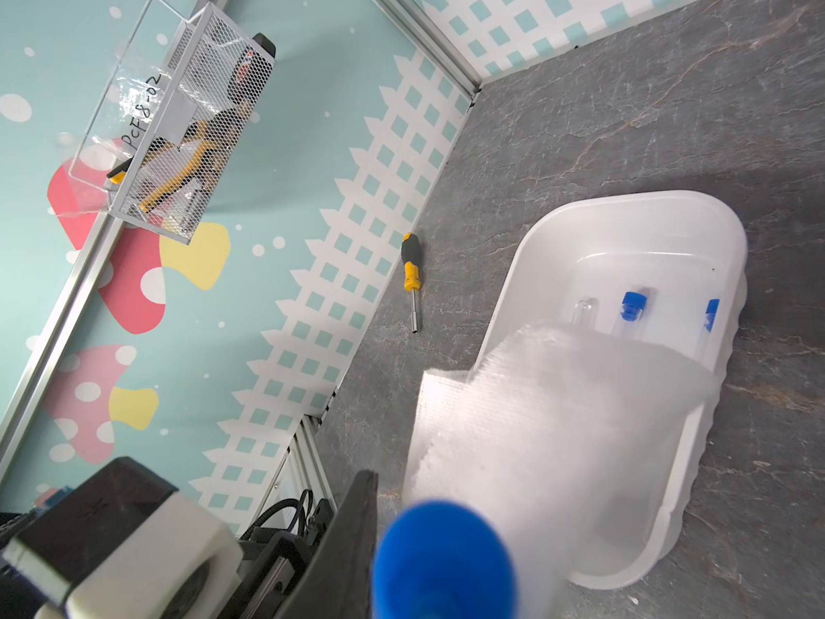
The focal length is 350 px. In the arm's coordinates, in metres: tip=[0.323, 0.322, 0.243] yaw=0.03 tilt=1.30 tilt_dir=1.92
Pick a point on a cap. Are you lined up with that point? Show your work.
Cap: at (444, 558)
Going straight down, the gripper lands at: (654, 551)
Offset right in the picture ≈ 0.023 m, after correcting for the viewing angle (in raw pixels, the point is left of the landing spot)
Offset up in the picture ≈ -0.015 m
Picture right, in the arm's axes = (cos(yaw), sin(yaw)) = (cos(0.03), sin(0.03)) = (1.000, 0.030)
Picture up, in the arm's axes = (-sin(yaw), cos(yaw)) = (-0.030, 1.000)
Move = offset right · picture right + offset up · picture up = 0.023 · (1.000, 0.030) + (-0.015) · (-0.030, 1.000) = (0.023, -0.014) m
Goal = tip + move = (0.323, 0.322) + (0.023, -0.014) = (0.346, 0.308) m
Length of the move = √(0.023² + (-0.014)²) = 0.027 m
Lined up (within 0.02 m)? 0.027 ≥ 0.02, so no
